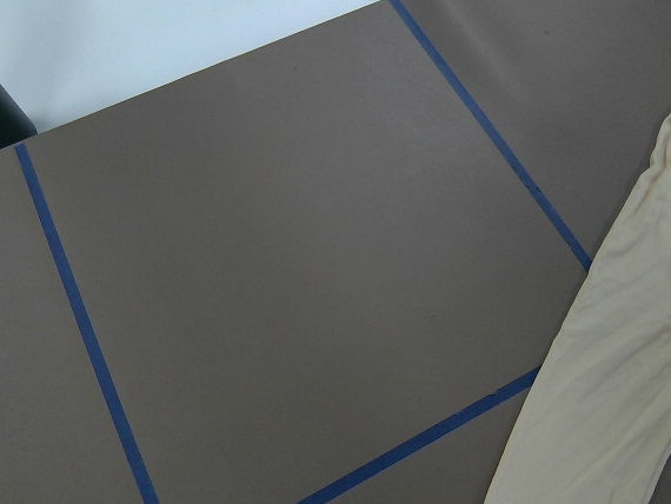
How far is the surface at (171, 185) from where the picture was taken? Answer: Roughly 19.5 inches
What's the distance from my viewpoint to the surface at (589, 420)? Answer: Roughly 16.8 inches
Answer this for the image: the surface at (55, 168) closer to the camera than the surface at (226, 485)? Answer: No
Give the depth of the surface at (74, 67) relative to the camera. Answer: Roughly 26.3 inches
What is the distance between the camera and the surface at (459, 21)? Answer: Roughly 22.7 inches
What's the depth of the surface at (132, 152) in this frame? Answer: Roughly 20.0 inches
